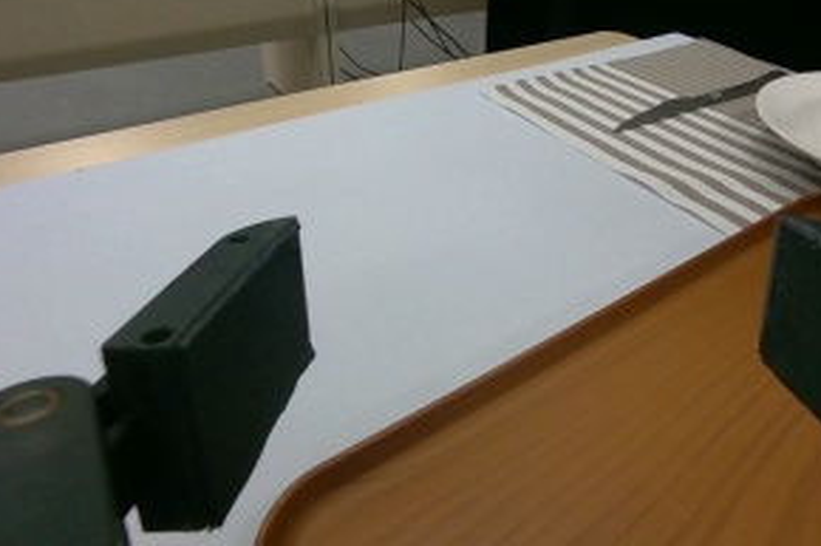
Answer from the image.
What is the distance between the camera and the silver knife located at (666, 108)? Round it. About 52 cm.
